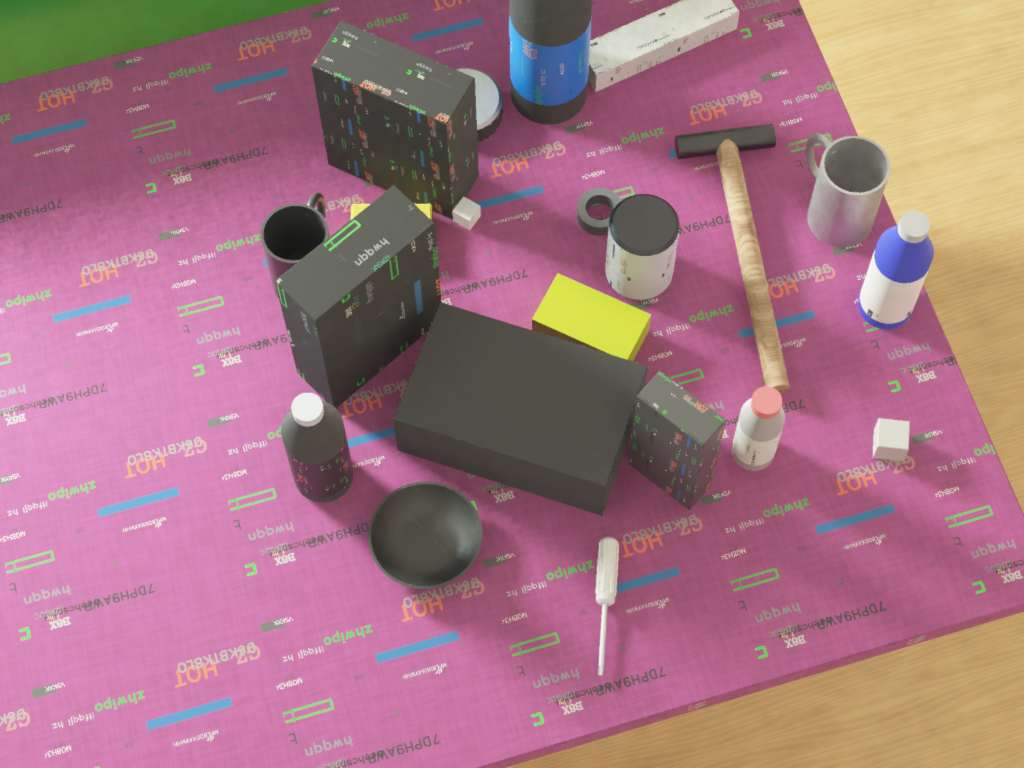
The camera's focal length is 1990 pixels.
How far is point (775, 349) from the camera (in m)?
2.118
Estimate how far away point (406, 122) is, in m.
2.069
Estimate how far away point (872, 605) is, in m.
2.025
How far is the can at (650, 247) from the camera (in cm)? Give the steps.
Actual size ≈ 7.2 cm
Edges: (607, 243), (675, 250)
Size in pixels = √((675 - 607)² + (250 - 243)²) = 68 px
Depth = focal length · actual size / size in pixels = 1990 · 7.2 / 68 = 210.7 cm
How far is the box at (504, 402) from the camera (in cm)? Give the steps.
Actual size ≈ 23.1 cm
Edges: (412, 373), (628, 441)
Size in pixels = √((628 - 412)² + (441 - 373)²) = 226 px
Depth = focal length · actual size / size in pixels = 1990 · 23.1 / 226 = 203.4 cm
